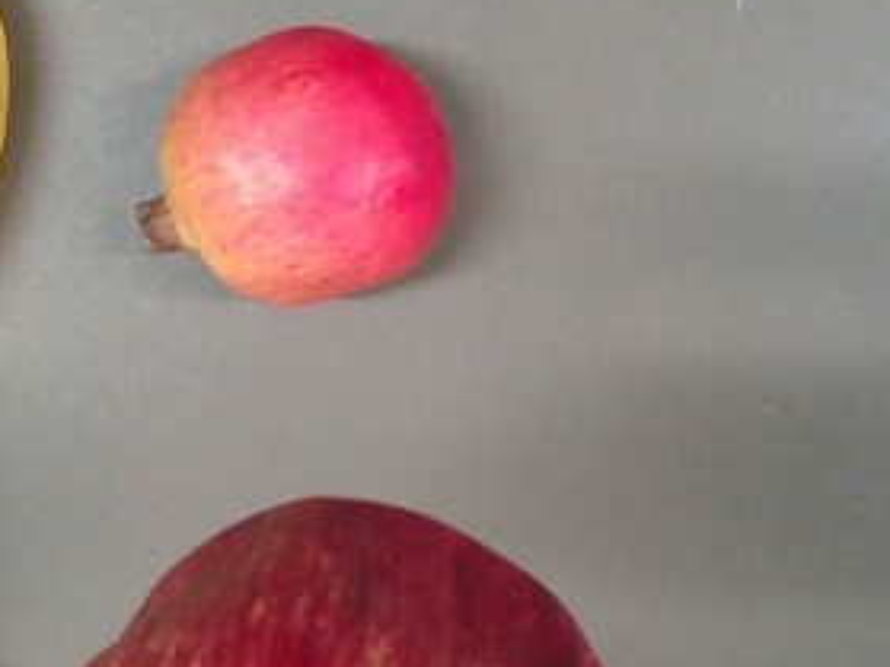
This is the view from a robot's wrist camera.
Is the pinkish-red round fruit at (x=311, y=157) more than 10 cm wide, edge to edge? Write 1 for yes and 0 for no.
0
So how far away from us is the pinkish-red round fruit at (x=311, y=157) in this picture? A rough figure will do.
It's about 31 cm away.
